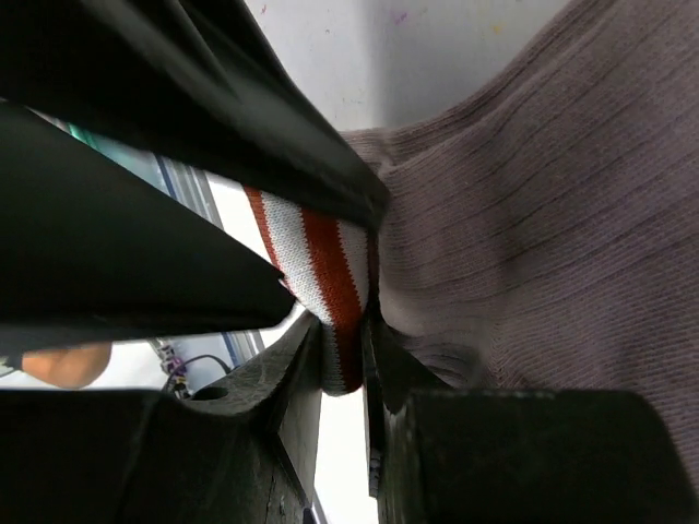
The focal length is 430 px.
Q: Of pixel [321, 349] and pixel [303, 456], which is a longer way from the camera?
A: pixel [321, 349]
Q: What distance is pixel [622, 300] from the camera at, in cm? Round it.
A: ~8 cm
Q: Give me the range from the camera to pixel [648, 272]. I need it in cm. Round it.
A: ~8 cm
